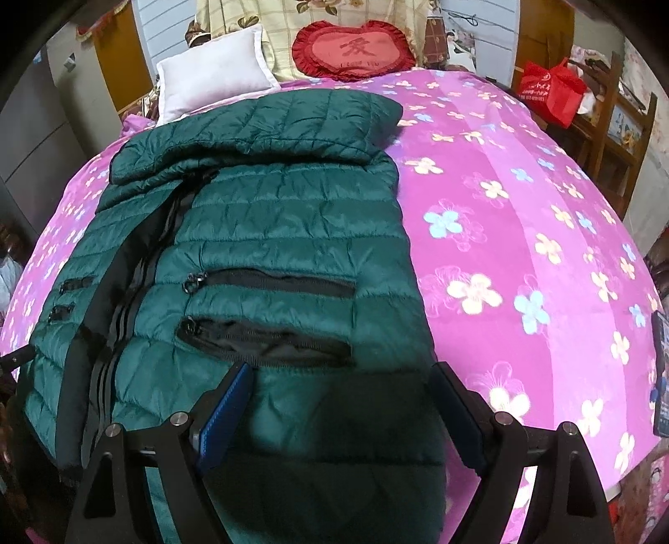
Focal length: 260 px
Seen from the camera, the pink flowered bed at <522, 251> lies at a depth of 19.7 centimeters.
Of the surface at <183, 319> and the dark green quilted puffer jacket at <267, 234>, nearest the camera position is the surface at <183, 319>.
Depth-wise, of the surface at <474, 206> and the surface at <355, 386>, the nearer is the surface at <355, 386>.
